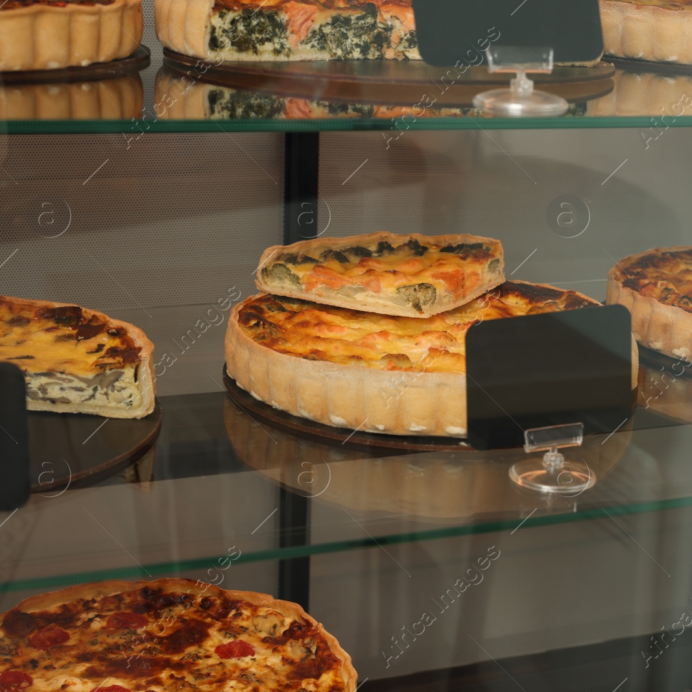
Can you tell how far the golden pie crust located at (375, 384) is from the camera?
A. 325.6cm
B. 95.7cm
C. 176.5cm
B
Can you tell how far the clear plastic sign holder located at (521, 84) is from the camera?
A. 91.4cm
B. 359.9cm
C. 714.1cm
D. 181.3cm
A
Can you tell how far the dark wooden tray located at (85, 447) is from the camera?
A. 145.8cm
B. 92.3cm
B
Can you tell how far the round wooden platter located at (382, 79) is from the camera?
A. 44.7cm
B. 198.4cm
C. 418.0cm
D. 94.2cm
D
